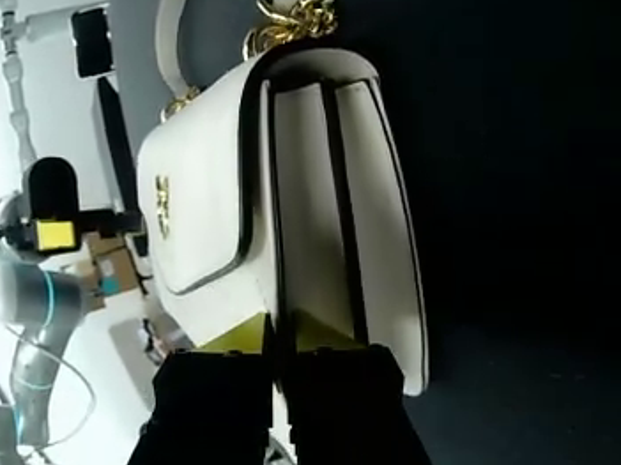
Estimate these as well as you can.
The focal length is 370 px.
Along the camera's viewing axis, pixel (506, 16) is 6.9 cm out.
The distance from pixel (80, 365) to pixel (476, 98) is 342.4 cm.
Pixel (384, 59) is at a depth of 10.6 cm.
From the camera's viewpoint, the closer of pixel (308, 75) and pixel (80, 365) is pixel (308, 75).
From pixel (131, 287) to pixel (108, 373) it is 106.3 cm.
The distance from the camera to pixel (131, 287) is 244.2 cm.
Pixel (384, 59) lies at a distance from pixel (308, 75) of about 2.6 cm.
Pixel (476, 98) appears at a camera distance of 8.6 cm.
